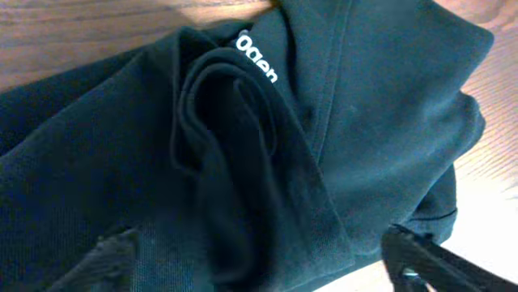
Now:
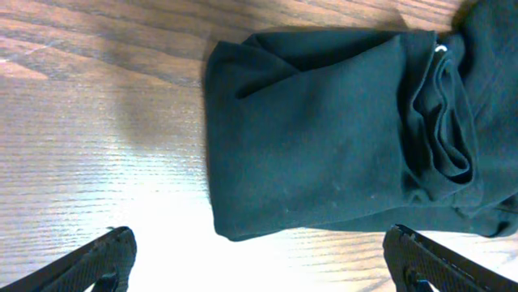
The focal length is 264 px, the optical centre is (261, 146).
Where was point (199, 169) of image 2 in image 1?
out of view
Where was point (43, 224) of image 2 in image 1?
out of view
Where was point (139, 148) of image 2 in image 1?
out of view
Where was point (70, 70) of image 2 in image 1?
out of view
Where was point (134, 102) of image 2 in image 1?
out of view
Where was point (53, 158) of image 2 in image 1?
out of view
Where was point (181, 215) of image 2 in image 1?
out of view
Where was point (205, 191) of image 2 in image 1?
out of view
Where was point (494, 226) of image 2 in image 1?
[423, 235]
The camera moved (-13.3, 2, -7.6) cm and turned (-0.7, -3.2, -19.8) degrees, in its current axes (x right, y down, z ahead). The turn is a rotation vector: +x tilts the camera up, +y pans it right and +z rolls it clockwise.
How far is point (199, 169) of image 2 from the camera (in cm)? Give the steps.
Same point in image 1: out of view, so can't triangulate
Depth by eye ≈ 20.0 cm
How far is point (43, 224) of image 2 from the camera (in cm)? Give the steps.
Same point in image 1: out of view, so can't triangulate
Depth by eye ≈ 17.3 cm
